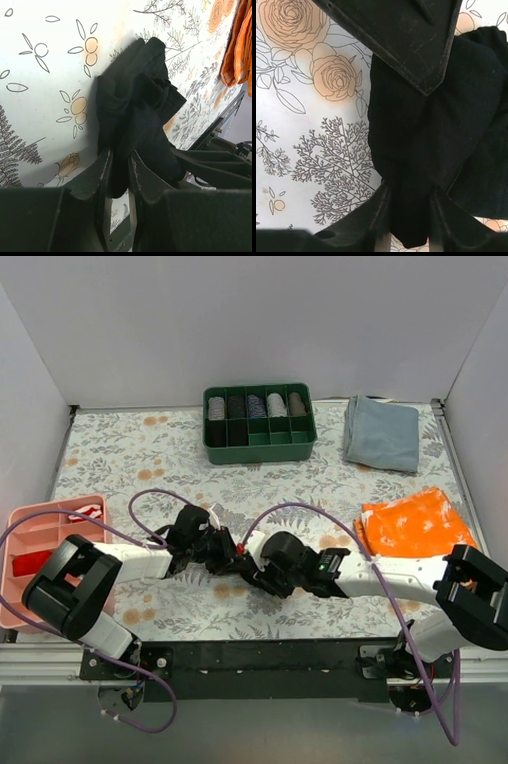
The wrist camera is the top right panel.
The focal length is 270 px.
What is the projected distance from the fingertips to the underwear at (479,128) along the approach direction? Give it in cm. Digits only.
1.4
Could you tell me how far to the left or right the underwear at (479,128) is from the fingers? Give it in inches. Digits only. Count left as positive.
-1.4
